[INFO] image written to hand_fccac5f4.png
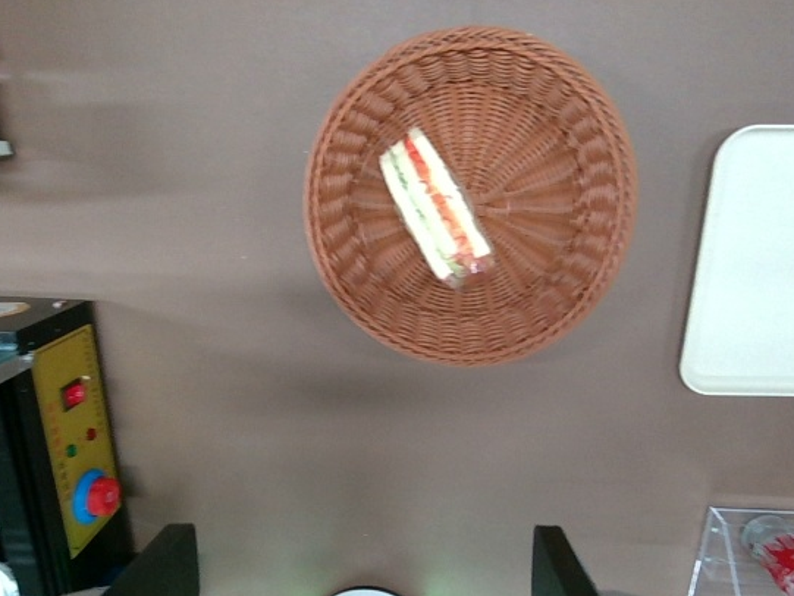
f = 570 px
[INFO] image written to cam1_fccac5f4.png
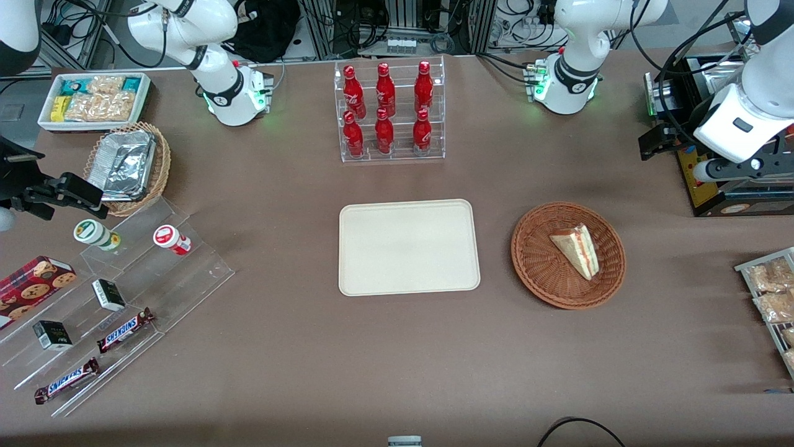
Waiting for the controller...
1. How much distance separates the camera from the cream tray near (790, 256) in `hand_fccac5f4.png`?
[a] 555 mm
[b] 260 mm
[a] 555 mm
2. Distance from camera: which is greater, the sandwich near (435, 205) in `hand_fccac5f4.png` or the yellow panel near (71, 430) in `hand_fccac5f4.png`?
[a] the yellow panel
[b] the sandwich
[a] the yellow panel
